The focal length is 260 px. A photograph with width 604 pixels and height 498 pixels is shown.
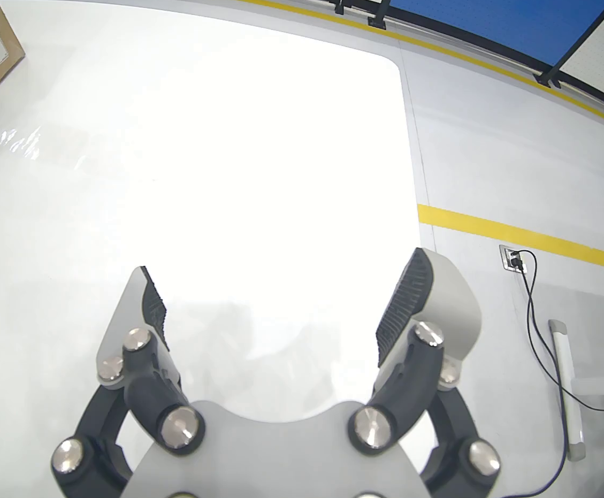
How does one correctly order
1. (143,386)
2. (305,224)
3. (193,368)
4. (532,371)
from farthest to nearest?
(532,371), (305,224), (193,368), (143,386)

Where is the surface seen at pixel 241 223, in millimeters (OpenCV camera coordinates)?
(-54, -19, 224)

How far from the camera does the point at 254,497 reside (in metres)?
0.047

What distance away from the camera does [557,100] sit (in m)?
1.869

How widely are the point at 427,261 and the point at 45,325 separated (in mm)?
239

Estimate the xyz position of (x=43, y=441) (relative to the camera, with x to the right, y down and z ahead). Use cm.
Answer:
(-15.8, 11.9, 14.2)

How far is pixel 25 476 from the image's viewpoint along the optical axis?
0.132 meters

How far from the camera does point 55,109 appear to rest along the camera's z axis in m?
0.239

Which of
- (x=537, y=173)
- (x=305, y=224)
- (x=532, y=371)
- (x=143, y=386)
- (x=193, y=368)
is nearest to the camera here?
(x=143, y=386)

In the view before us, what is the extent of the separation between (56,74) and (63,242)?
9.00 inches

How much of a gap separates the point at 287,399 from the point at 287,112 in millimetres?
284

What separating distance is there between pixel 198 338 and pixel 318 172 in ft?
0.606

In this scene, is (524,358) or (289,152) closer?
(289,152)

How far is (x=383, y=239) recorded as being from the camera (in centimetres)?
24.2

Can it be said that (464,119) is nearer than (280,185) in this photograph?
No

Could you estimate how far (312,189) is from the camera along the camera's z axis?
252mm

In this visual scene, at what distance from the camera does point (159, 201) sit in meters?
0.219

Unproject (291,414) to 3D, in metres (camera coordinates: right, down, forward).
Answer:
(-0.007, 0.111, 0.173)

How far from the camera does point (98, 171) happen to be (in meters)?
0.220

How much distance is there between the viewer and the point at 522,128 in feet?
5.313

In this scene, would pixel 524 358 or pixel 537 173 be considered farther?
pixel 537 173

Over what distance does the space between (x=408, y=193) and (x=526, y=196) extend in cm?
156.3

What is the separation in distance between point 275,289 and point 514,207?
1585 mm
